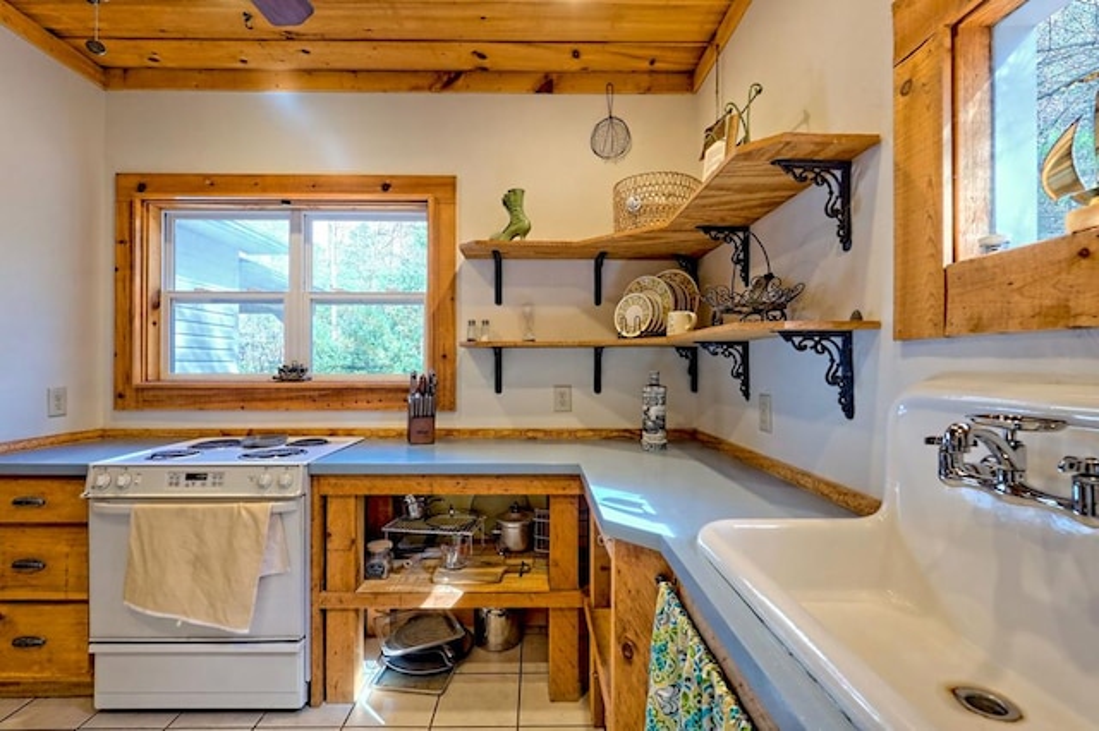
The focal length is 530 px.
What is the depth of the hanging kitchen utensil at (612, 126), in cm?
243.4
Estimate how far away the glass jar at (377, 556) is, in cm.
201.2
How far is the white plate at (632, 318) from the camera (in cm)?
222.7
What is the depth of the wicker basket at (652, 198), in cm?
210.4
